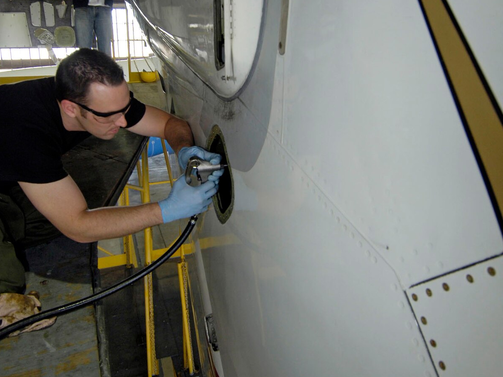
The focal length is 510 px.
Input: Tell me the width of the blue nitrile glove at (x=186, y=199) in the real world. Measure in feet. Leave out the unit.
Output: 0.4
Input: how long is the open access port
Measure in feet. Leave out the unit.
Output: 0.9
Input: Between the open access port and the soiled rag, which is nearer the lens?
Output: open access port
